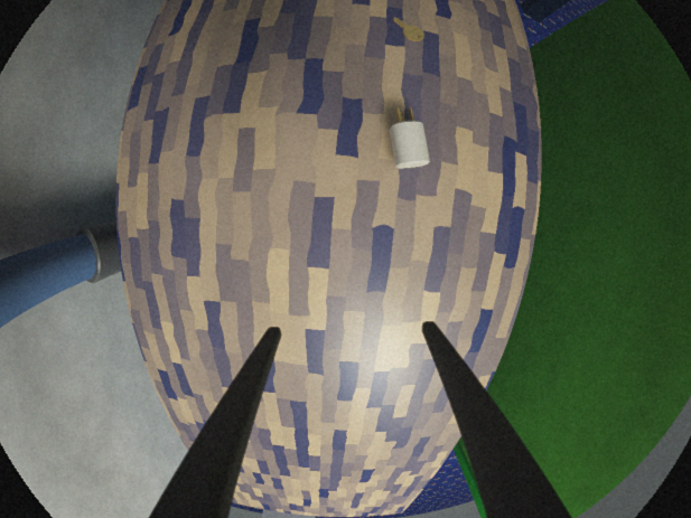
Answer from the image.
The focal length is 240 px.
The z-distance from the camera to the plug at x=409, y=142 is 19.3 cm.
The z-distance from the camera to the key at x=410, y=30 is 18.7 cm.
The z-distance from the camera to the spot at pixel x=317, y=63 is 20.0 cm.
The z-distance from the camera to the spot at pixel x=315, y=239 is 24.7 cm.
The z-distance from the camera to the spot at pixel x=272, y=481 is 37.1 cm.
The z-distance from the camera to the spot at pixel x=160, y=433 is 39.6 cm.
